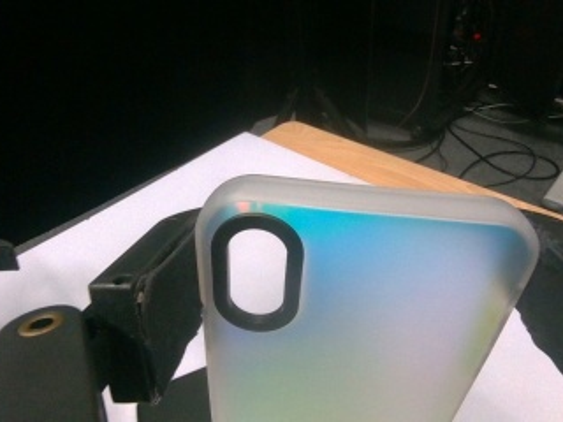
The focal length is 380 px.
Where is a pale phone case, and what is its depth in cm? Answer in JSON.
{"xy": [410, 262], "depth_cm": 7.5}
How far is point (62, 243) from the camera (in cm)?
41.6
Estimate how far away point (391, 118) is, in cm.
173.2
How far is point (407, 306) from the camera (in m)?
0.080
